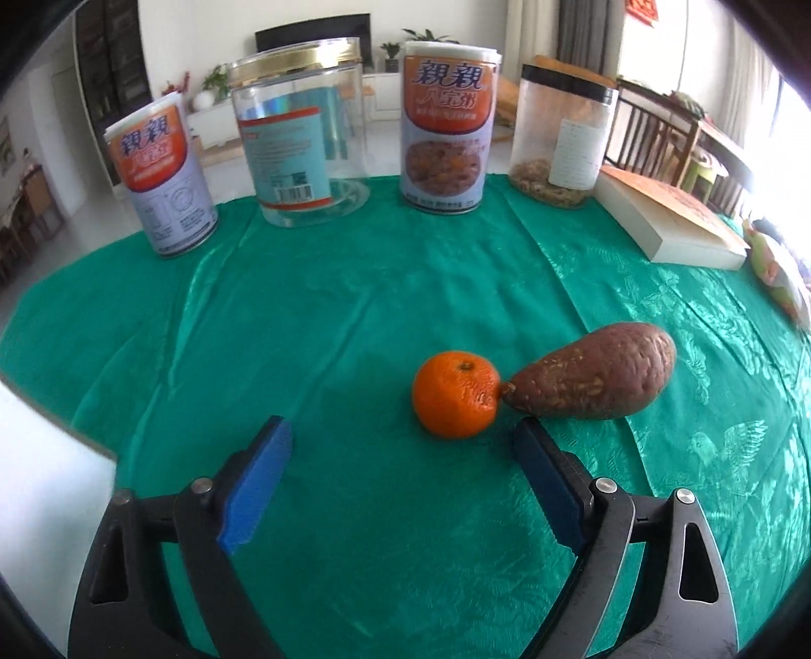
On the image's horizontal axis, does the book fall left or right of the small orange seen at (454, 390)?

right

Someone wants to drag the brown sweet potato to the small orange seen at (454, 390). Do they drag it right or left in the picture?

left

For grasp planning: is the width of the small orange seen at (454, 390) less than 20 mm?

No.

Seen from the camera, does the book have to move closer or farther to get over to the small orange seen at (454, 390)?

closer

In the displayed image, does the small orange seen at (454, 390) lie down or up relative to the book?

down

